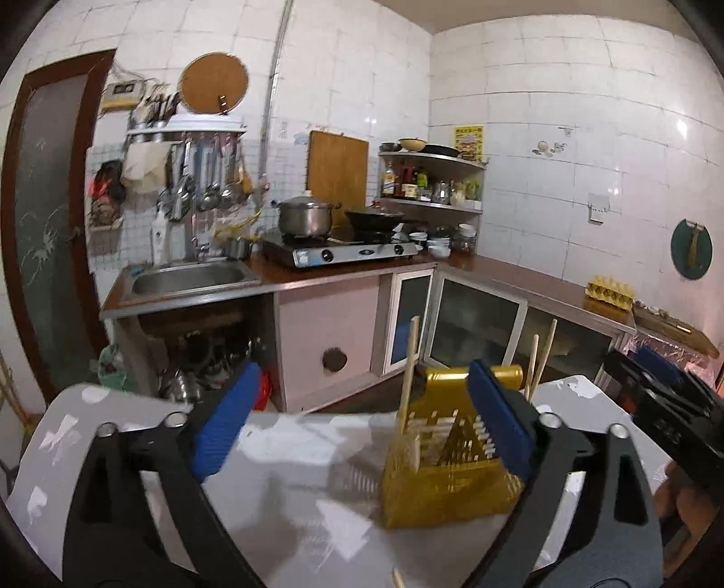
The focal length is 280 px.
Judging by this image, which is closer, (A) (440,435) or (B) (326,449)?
(A) (440,435)

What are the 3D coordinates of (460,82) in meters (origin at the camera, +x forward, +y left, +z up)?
(1.660, -0.778, 1.623)

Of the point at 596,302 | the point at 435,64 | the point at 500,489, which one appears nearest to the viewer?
the point at 500,489

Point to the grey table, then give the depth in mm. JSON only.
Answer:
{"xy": [281, 493], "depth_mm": 242}

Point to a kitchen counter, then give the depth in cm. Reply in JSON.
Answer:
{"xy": [362, 272], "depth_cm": 117.5}

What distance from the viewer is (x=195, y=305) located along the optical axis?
2.734ft

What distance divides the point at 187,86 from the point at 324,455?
1.531 m

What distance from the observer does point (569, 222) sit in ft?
4.364

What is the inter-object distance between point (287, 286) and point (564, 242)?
1.594 meters

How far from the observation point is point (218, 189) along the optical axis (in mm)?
1148

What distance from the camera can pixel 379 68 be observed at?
60.43 inches

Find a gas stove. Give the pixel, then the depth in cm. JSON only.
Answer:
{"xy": [344, 251], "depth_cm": 118.0}

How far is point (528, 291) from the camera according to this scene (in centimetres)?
111.4

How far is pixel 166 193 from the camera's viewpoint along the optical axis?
3.299 feet

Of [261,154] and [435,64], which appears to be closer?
[261,154]

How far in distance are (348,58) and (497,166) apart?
1.248 m

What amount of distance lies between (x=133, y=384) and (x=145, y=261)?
0.665m

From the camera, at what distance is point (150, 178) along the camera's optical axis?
0.856 metres

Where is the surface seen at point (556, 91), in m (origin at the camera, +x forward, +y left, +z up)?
(1.141, -1.270, 1.286)

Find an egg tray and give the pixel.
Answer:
(609, 292)

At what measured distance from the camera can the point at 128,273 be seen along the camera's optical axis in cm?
89.0

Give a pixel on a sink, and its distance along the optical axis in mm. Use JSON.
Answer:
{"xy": [190, 276], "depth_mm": 954}

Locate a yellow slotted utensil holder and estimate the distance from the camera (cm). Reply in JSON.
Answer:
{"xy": [446, 471], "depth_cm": 17.3}
